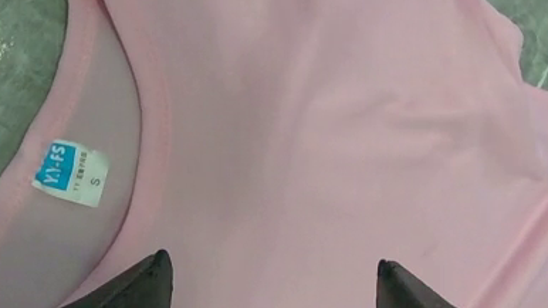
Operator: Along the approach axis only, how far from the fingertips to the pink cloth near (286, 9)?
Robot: 18.9 cm
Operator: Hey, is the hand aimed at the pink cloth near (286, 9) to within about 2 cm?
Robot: no
